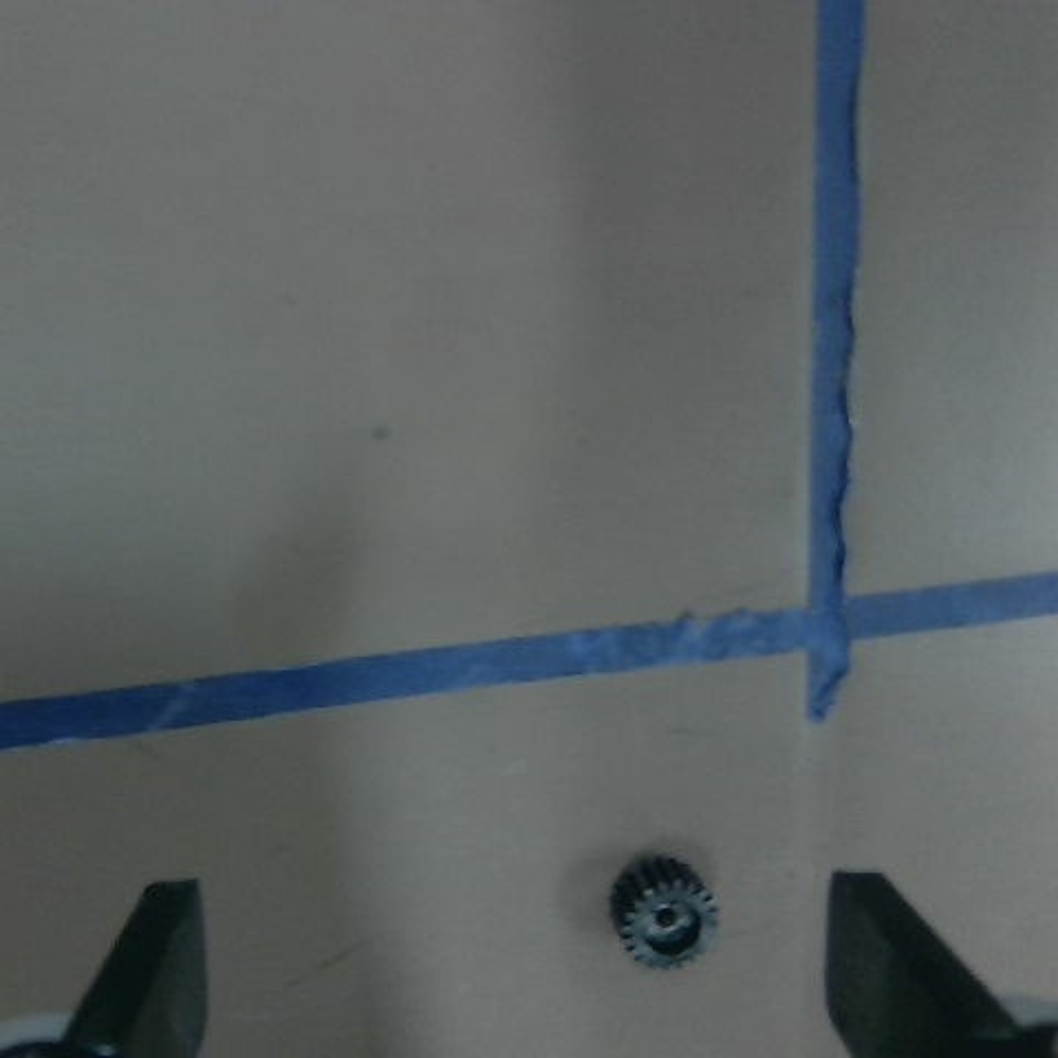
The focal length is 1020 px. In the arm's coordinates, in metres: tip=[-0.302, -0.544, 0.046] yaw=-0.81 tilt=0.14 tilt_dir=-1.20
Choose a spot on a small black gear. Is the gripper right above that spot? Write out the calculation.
Small black gear: at (660, 902)
Where the gripper would land: (454, 761)
Gap right in the image ~ 0.043 m
Gap up in the image ~ -0.033 m
Image right, in the arm's axes = (cos(yaw), sin(yaw)) = (cos(-0.81), sin(-0.81)) = (0.689, -0.724)
Image up, in the arm's axes = (-sin(yaw), cos(yaw)) = (0.724, 0.689)
Move = gap right * image right + gap up * image up = 0.043 * (0.689, -0.724) + (-0.033) * (0.724, 0.689) = (0.006, -0.054) m
New position = tip + move = (-0.302, -0.544) + (0.006, -0.054) = (-0.296, -0.598) m
Length of the move = sqrt(0.006**2 + (-0.054)**2) = 0.054 m
Lined up (within 0.02 m)? 0.054 >= 0.02, so no
